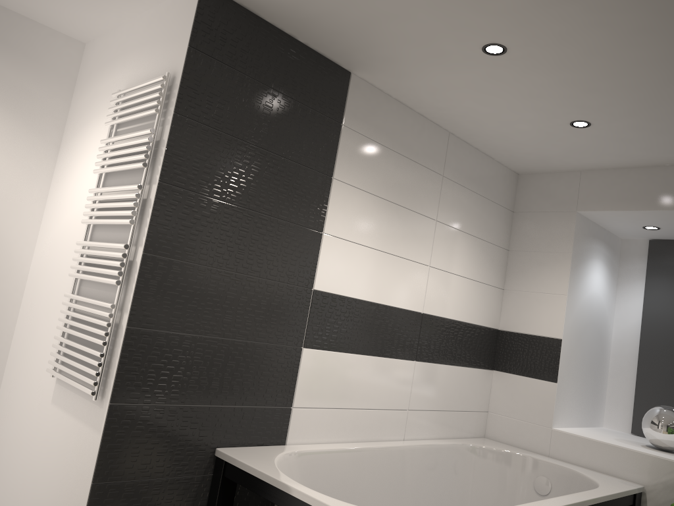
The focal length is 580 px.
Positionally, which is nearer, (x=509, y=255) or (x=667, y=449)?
(x=667, y=449)

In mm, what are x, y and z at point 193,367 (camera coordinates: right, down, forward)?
(-580, 543, 2362)

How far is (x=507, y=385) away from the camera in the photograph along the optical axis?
3.91 m

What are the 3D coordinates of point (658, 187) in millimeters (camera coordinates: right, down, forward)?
(1945, -280, 3529)

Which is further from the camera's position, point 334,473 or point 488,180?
point 488,180

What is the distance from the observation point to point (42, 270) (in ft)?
9.50

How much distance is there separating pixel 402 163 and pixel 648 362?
7.80 ft

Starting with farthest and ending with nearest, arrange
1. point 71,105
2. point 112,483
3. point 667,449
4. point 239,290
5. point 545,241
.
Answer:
point 545,241, point 667,449, point 71,105, point 239,290, point 112,483

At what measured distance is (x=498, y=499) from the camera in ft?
11.6

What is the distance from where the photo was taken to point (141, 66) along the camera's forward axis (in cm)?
261

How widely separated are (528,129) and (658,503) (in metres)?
2.17

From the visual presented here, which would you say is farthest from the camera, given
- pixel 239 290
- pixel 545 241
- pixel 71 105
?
pixel 545 241

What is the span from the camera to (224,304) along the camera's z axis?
8.06ft

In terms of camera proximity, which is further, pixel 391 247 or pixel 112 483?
pixel 391 247

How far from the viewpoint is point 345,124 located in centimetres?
295

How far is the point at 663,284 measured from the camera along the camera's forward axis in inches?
163

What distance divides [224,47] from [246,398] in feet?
4.93

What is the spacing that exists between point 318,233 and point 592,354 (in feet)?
7.86

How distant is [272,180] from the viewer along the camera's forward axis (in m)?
2.63

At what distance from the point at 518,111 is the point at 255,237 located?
1578 mm

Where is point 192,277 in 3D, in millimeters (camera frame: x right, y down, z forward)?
(-582, 177, 2351)

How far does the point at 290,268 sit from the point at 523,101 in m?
1.46

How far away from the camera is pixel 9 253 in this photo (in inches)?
117
